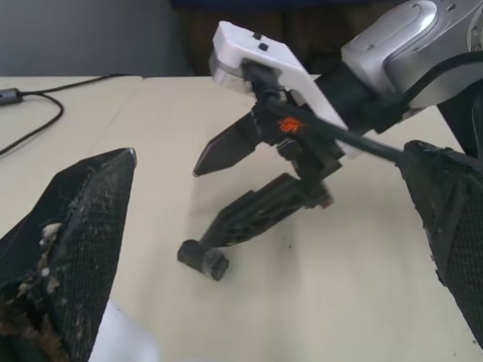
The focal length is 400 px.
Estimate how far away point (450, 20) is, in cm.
20.8
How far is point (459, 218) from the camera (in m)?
0.08
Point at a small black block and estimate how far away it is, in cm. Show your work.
Position in the image: (203, 259)
Opposite edges: (181, 245), (225, 270)
Apparent size = √((225 - 181)² + (270 - 245)²) = 51 px
Real size ≈ 3.9 cm
Depth = focal length × real size / apparent size = 400 × 3.9 / 51 = 30.6 cm
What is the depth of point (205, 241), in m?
0.25
